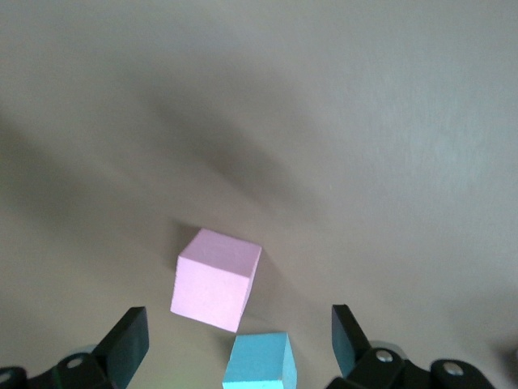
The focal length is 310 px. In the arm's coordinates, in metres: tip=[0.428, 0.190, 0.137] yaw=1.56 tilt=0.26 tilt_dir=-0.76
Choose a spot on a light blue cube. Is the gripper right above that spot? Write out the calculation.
Light blue cube: at (261, 364)
Spot straight below the gripper: (274, 214)
Error right in the picture ≈ -0.006 m
Error up in the picture ≈ -0.139 m
Picture right, in the arm's axes = (cos(yaw), sin(yaw)) = (cos(1.56), sin(1.56)) = (0.011, 1.000)
Picture up, in the arm's axes = (-sin(yaw), cos(yaw)) = (-1.000, 0.011)
Move = error right × picture right + error up × picture up = -0.006 × (0.011, 1.000) + (-0.139) × (-1.000, 0.011) = (0.139, -0.008) m
Target = tip + move = (0.428, 0.190) + (0.139, -0.008) = (0.567, 0.182) m
Length of the move = √(0.139² + (-0.008)²) = 0.139 m
Lined up (within 0.02 m)? 0.139 ≥ 0.02, so no
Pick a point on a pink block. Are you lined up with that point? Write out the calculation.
Pink block: at (216, 267)
Spot straight below the gripper: (274, 214)
Error right in the picture ≈ -0.040 m
Error up in the picture ≈ -0.025 m
Picture right, in the arm's axes = (cos(yaw), sin(yaw)) = (cos(1.56), sin(1.56)) = (0.011, 1.000)
Picture up, in the arm's axes = (-sin(yaw), cos(yaw)) = (-1.000, 0.011)
Move = error right × picture right + error up × picture up = -0.040 × (0.011, 1.000) + (-0.025) × (-1.000, 0.011) = (0.025, -0.040) m
Target = tip + move = (0.428, 0.190) + (0.025, -0.040) = (0.453, 0.150) m
Length of the move = √(0.025² + (-0.040)²) = 0.047 m
Lined up (within 0.02 m)? 0.047 ≥ 0.02, so no
